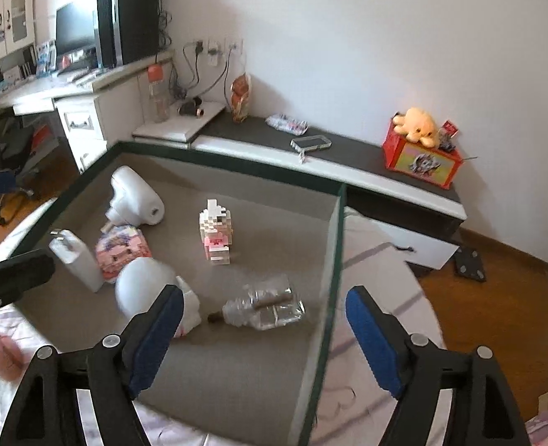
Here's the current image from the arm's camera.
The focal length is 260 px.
Relative to the camera, the spot at x=170, y=13 sits at a depth of 849 mm.
The depth of the spot at x=261, y=165 is 254 mm.
Between the spot at x=396, y=140 and the spot at x=99, y=63, the distance is 1309 mm.
The estimated depth of the spot at x=273, y=113 from the camera is 1156 mm.
As far as I can tell, the spot at x=409, y=176 is 962 mm from the camera.
Straight-line distance, the spot at x=261, y=165 to the spot at x=170, y=13: 1224 mm.
